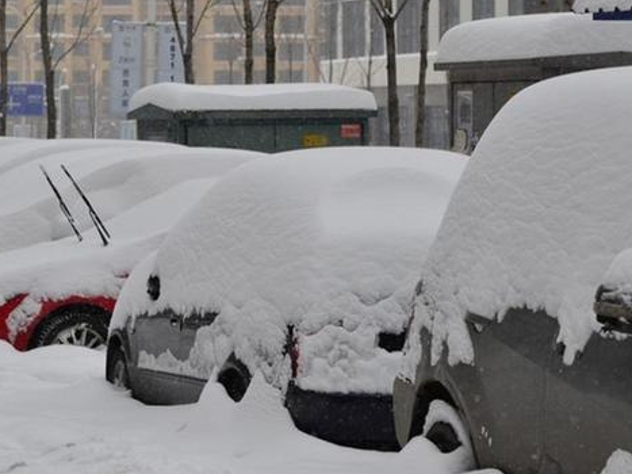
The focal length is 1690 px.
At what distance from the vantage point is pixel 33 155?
18526 millimetres

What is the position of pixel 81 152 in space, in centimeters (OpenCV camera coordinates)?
(-247, -89, 1782)

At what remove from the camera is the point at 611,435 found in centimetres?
544

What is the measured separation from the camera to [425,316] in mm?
6992

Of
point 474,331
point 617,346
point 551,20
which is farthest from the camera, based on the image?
point 551,20

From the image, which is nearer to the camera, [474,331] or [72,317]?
[474,331]

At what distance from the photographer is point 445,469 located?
664cm

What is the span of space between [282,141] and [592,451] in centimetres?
1865

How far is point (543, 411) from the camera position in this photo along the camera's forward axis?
19.5ft

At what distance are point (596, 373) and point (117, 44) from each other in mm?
29022

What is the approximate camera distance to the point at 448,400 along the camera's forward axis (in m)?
6.93

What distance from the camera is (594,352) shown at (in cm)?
557

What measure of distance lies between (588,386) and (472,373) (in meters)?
0.96

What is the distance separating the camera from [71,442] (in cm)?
883

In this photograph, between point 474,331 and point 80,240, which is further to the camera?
point 80,240

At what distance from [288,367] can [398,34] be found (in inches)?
2588

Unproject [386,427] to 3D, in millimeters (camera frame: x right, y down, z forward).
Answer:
(332, 898, 7946)

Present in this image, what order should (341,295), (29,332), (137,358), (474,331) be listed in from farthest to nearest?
1. (29,332)
2. (137,358)
3. (341,295)
4. (474,331)

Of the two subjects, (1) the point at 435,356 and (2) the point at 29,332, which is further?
(2) the point at 29,332

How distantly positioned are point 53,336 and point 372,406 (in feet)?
17.1

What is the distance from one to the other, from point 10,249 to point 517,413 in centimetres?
928

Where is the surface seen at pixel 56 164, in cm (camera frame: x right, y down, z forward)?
(-255, -71, 1657)

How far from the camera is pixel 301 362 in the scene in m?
7.98
